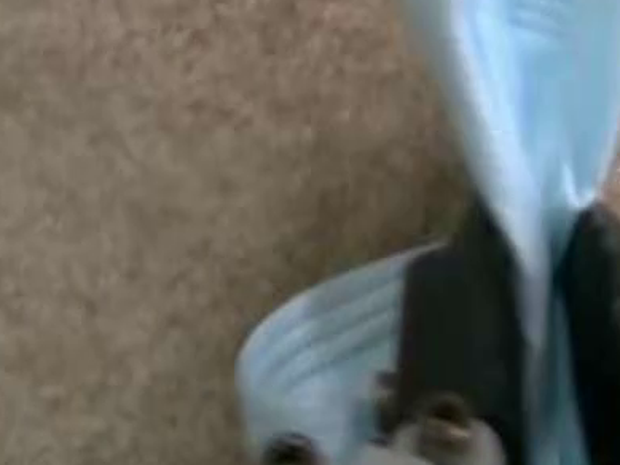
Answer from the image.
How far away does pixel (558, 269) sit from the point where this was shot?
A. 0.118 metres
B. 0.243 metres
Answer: A
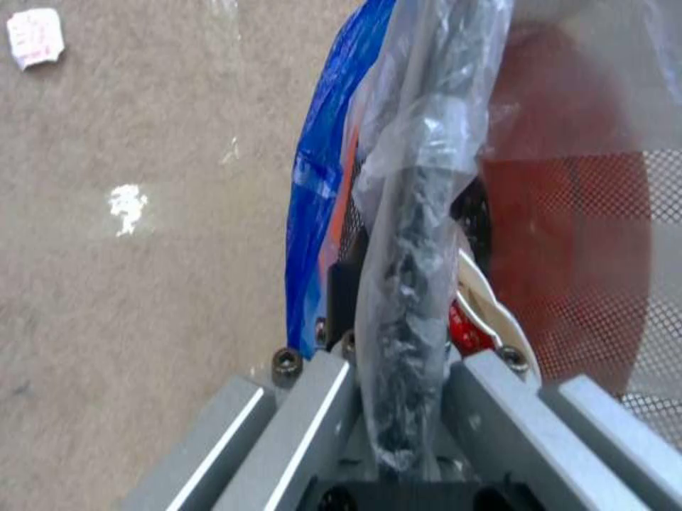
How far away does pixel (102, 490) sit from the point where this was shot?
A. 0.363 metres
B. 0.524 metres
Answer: A
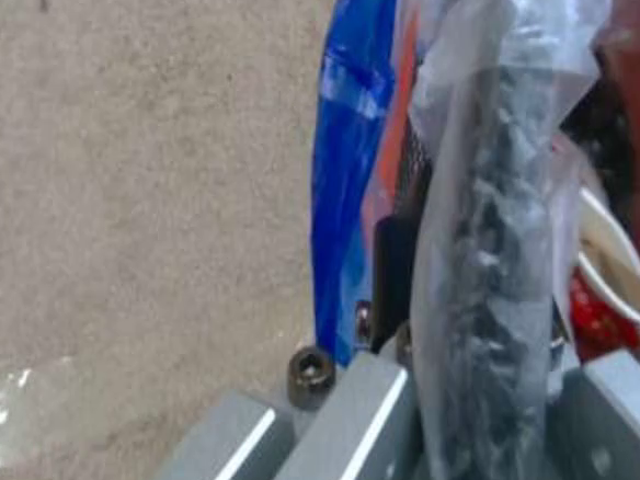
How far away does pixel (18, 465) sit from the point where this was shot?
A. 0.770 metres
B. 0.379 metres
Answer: B
